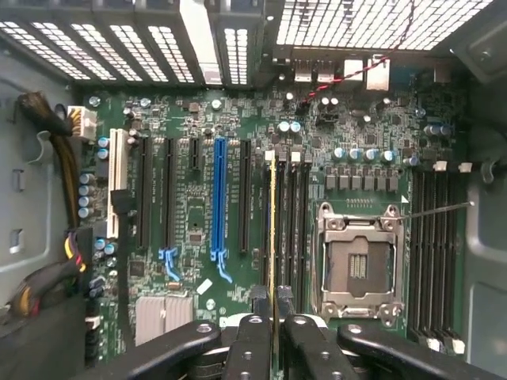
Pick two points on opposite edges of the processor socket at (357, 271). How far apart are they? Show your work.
True span ≈ 8.4 cm
Endpoints: (357, 317), (358, 216)
Span in pixels = √((358 - 357)² + (317 - 216)²) = 101 px
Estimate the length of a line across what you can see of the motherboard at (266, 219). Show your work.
True span ≈ 31.9 cm
Endpoints: (83, 223), (463, 215)
Span in pixels = √((463 - 83)² + (223 - 215)²) = 380 px
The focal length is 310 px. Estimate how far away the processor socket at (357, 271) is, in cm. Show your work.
Depth = focal length × true span / span in pixels = 310 × 8.4 / 101 = 25.8 cm
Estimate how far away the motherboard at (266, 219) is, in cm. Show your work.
Depth = focal length × true span / span in pixels = 310 × 31.9 / 380 = 26.0 cm
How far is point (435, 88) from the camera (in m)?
0.255
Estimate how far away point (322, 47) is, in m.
0.222
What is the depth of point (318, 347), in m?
0.090
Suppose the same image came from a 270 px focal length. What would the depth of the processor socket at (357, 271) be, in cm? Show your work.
Depth = focal length × true span / span in pixels = 270 × 8.4 / 101 = 22.5 cm
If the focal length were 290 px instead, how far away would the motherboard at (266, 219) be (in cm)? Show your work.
Depth = focal length × true span / span in pixels = 290 × 31.9 / 380 = 24.3 cm
